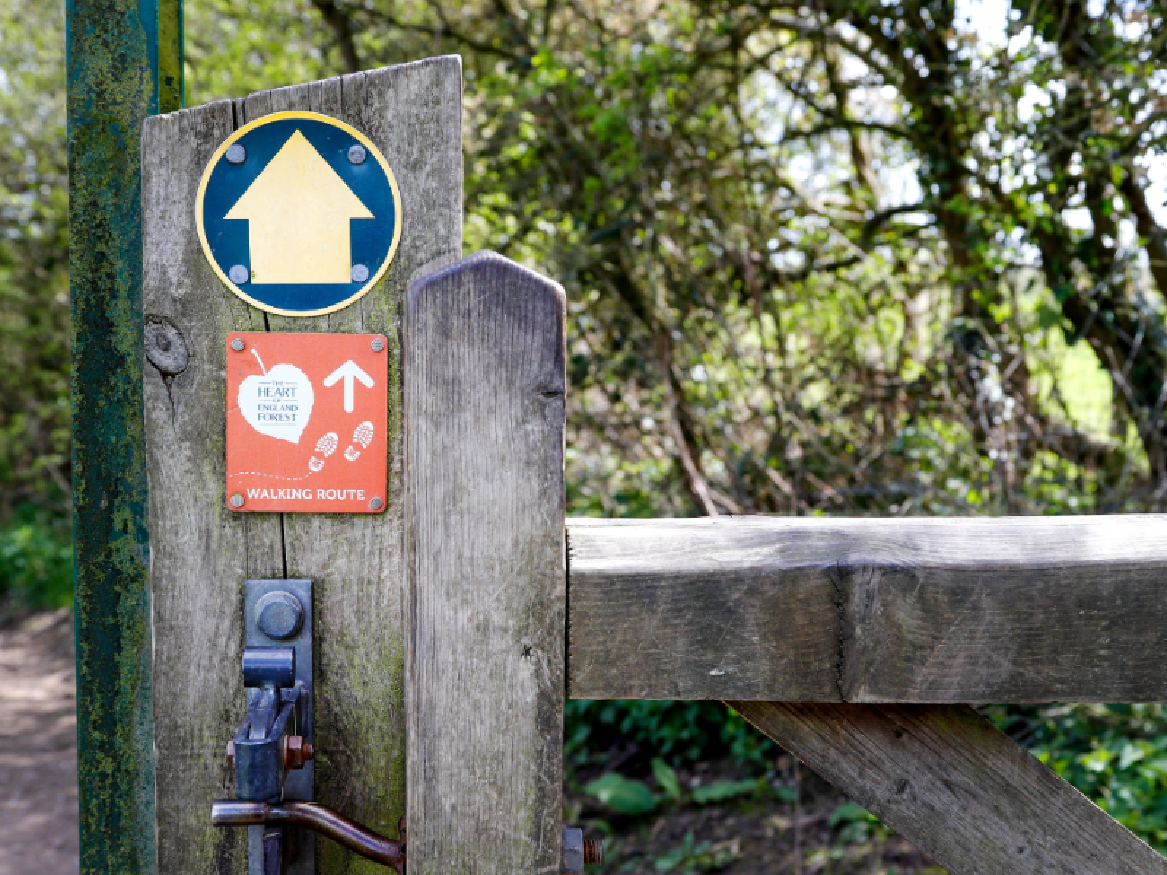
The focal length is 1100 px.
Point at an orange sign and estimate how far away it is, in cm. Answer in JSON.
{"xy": [307, 422], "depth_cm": 55.3}
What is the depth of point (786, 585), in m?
0.529
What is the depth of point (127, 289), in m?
0.613
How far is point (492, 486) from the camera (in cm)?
52.3
